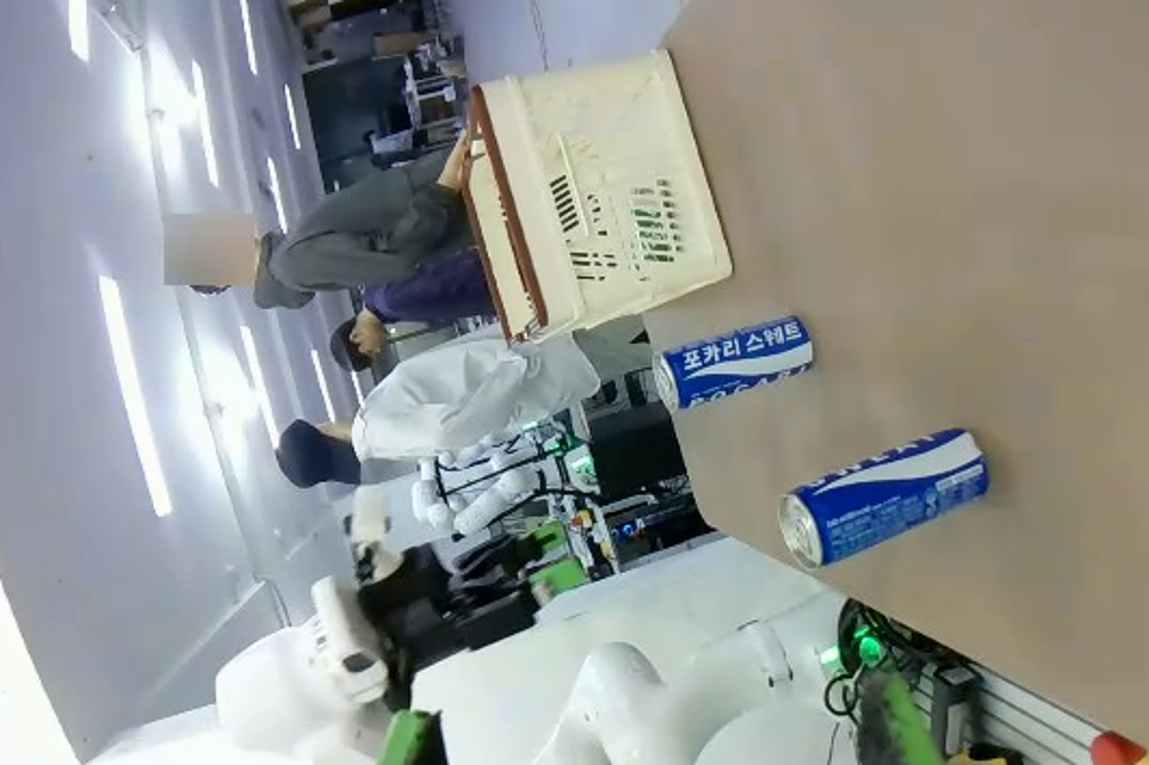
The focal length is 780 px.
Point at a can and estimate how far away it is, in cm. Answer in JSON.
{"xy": [839, 515], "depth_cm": 45.3}
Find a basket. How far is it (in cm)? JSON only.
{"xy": [588, 195], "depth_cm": 71.0}
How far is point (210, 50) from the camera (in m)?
4.410
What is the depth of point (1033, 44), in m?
0.308
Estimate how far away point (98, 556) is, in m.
2.354
